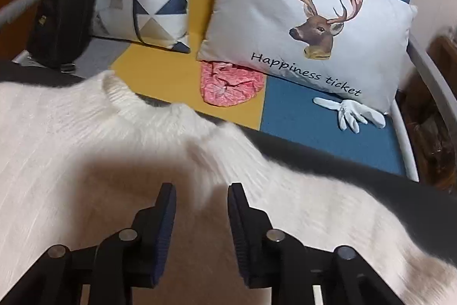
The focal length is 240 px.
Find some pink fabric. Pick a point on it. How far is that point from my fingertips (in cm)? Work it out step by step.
Where the fingertips would meet: pixel (203, 194), depth ≈ 12.9 cm
Pink fabric: pixel (225, 84), depth ≈ 51.7 cm
Ahead = object depth − fingertip depth = 51.7 − 12.9 = 38.8 cm
Right of the fingertips ≈ 5.1 cm
Down from the fingertips ≈ -13.3 cm
Total distance = √(ahead² + right² + down²) = √(38.8² + 5.1² + (-13.3)²) = 41.3 cm
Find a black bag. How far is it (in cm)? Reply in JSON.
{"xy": [59, 38], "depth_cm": 50.6}
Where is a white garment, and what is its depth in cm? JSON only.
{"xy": [18, 171], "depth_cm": 13.6}
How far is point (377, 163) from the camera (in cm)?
38.7
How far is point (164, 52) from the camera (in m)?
0.609
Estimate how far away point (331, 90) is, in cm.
49.8
